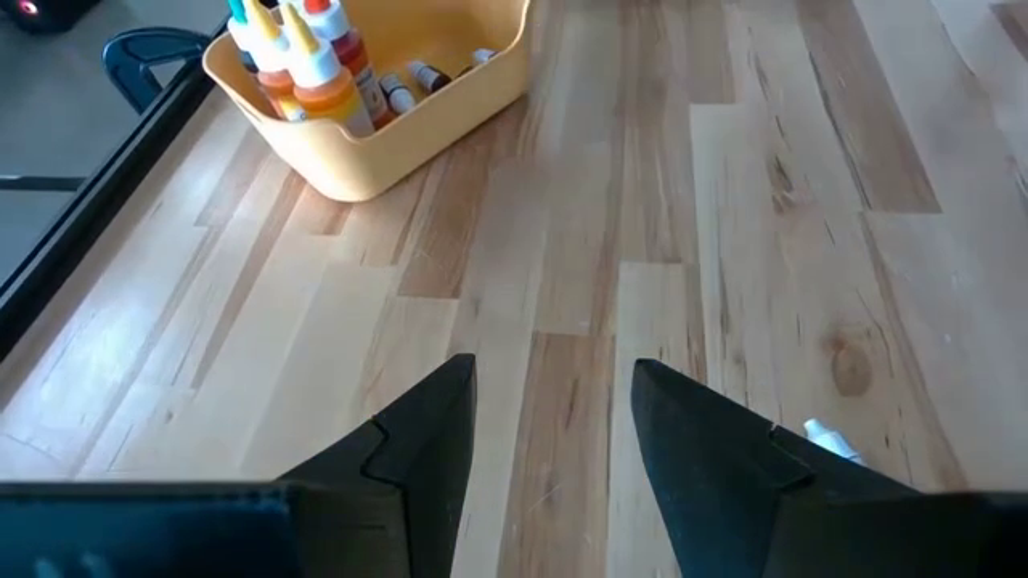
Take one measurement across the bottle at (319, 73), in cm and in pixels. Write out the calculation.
Physical span ≈ 2.9 cm
Opposite edges: (294, 90), (338, 62)
Apparent span = √((338 - 294)² + (90 - 62)²) = 52 px
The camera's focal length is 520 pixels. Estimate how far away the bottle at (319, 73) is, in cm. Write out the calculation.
Depth = focal length × physical span / apparent span = 520 × 2.9 / 52 = 29.0 cm
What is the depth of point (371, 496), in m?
0.053
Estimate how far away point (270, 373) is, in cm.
28.3
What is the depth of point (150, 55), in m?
0.451
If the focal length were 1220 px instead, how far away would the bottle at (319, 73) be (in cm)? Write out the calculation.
Depth = focal length × physical span / apparent span = 1220 × 2.9 / 52 = 68.0 cm
